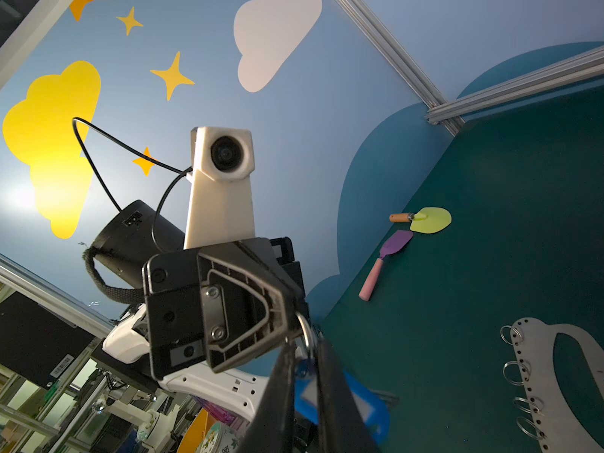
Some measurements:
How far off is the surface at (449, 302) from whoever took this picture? 46 cm
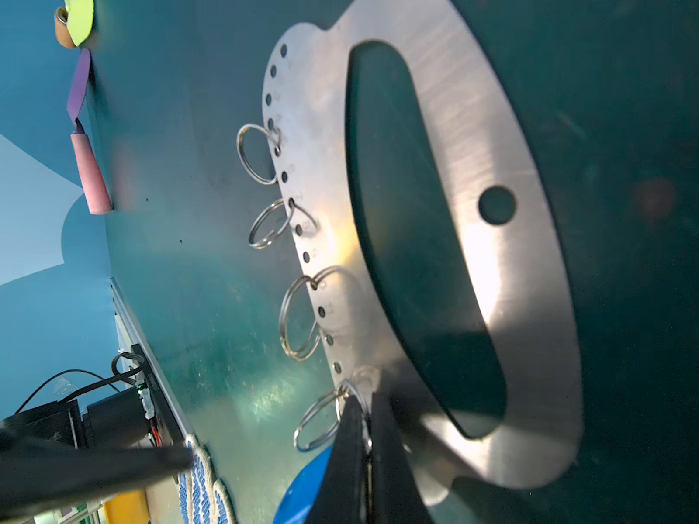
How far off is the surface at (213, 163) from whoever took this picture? 17 cm
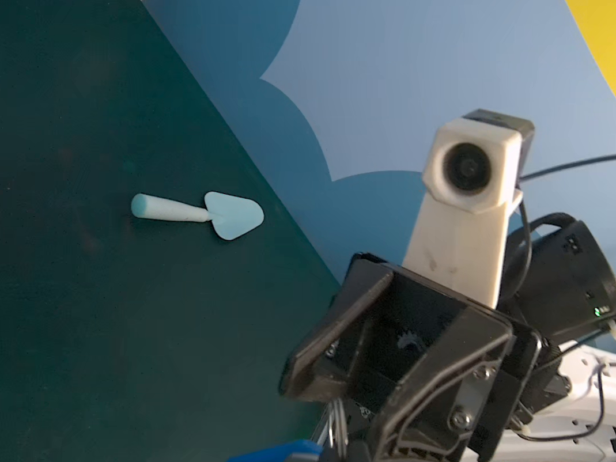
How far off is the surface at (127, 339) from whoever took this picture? 39 cm
